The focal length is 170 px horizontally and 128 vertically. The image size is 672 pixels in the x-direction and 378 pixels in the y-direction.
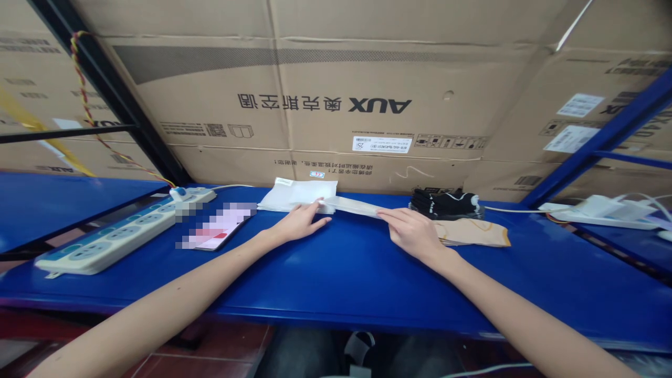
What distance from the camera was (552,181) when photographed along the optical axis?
0.51 meters

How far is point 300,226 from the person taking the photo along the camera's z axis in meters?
0.34

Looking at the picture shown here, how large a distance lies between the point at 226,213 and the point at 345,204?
0.40m

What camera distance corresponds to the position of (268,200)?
457 mm

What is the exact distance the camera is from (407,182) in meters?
0.52

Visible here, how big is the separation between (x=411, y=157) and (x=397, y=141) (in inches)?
2.81

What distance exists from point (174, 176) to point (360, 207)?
1.983 feet

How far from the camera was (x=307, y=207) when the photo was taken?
1.219 feet

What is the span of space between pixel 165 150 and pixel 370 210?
62.9cm

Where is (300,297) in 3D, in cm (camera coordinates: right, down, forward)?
(-6.3, 22.2, 26.0)

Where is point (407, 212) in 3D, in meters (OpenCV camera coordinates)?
(0.115, 0.055, 0.295)

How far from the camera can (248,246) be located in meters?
0.28

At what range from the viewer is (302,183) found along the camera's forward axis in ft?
1.68

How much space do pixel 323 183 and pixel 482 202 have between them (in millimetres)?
527

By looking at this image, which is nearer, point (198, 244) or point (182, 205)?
point (198, 244)

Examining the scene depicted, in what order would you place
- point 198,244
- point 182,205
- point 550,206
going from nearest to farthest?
point 198,244 < point 182,205 < point 550,206

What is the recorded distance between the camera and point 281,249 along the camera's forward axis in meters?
0.30

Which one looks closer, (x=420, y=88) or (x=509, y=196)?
(x=420, y=88)

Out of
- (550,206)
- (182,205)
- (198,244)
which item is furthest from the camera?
(550,206)

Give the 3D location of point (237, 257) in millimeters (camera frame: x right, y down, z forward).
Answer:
(-160, 138, 258)

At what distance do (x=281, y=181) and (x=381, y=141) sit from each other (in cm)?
31.9

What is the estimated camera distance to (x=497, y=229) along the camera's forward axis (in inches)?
14.92
